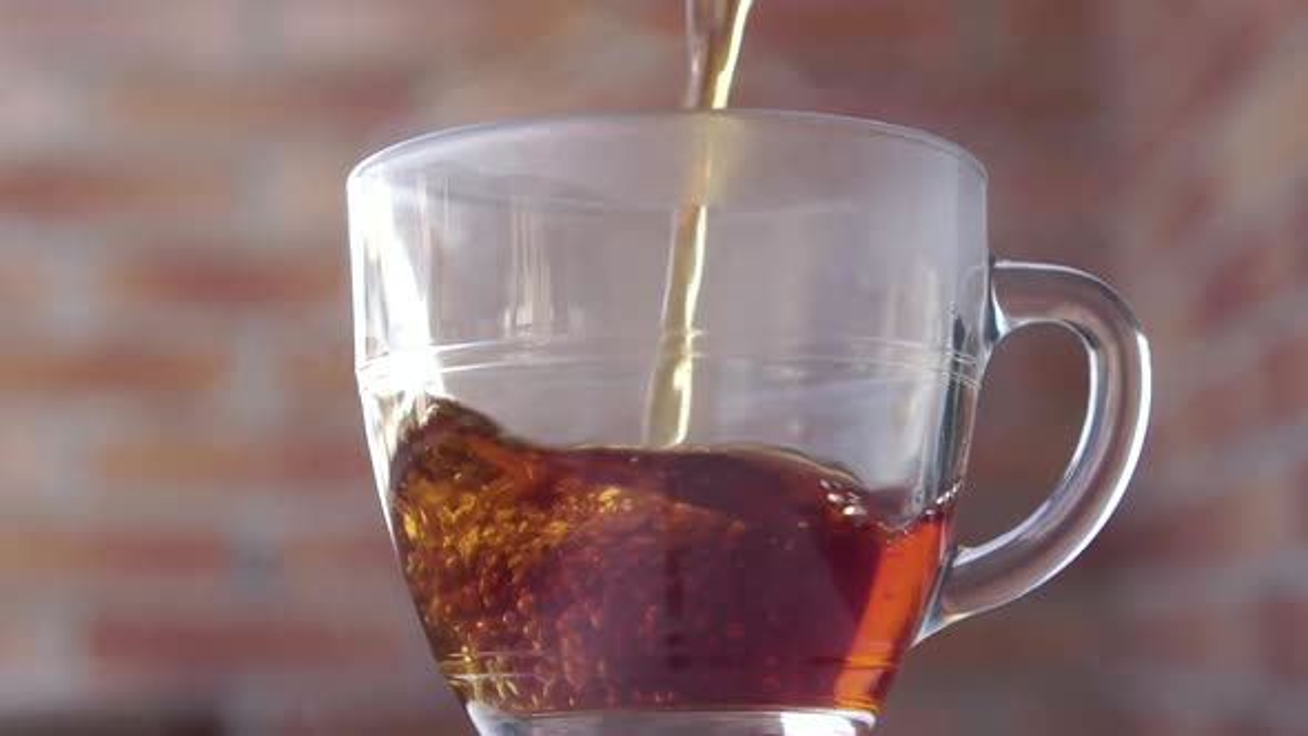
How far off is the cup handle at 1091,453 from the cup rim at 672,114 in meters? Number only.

0.079

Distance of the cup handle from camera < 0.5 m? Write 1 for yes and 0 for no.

1

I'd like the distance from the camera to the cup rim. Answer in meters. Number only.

0.360

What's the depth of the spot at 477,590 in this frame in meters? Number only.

0.371

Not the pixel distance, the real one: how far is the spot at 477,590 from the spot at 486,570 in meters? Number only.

0.003

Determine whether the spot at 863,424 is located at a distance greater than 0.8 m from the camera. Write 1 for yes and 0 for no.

0

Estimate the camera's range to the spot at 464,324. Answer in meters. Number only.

0.369

